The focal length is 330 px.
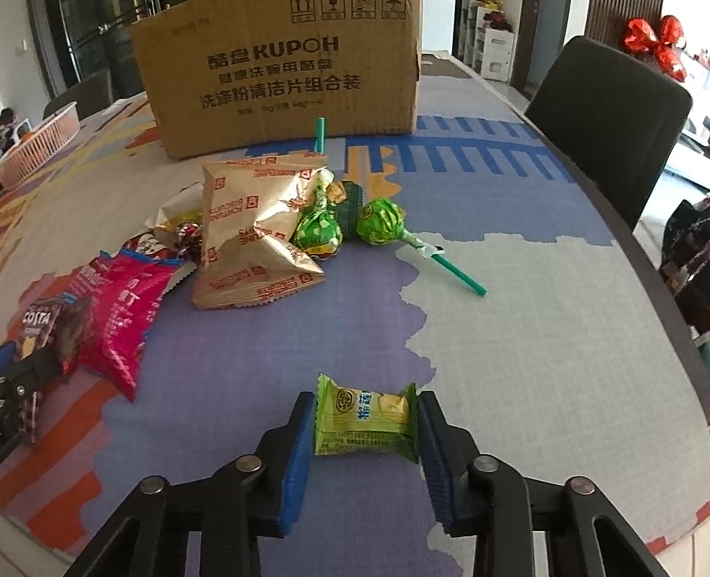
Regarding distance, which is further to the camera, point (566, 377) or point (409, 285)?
point (409, 285)

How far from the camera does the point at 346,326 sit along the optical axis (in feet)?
0.49

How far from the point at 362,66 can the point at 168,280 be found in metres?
0.20

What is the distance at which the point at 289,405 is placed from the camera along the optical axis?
0.13 m

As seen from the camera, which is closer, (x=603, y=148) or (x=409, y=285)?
(x=409, y=285)

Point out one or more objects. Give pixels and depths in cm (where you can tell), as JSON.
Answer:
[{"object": "small green candy packet", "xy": [365, 420], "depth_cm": 10.8}, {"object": "Costa packet", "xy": [40, 326]}, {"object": "pink slatted basket", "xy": [37, 147]}, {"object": "tan biscuit bag", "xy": [253, 231], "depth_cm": 13.5}, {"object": "brown cardboard box", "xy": [286, 64], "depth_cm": 20.8}]

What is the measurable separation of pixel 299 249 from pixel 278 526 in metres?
0.12

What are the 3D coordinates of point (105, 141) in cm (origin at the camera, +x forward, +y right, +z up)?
(37.8, -39.3, 23.9)

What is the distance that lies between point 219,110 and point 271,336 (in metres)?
0.21

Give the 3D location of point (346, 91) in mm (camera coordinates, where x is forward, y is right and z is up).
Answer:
(231, -8, 156)

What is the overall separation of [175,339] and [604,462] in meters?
0.21

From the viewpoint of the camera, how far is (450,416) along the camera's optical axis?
0.12m

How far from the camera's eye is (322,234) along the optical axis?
0.16 meters

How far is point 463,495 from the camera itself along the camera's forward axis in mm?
64

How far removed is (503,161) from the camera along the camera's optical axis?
241 mm

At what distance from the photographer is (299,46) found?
0.20 metres

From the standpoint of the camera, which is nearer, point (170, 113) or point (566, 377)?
point (566, 377)

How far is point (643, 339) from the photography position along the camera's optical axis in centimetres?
13.3
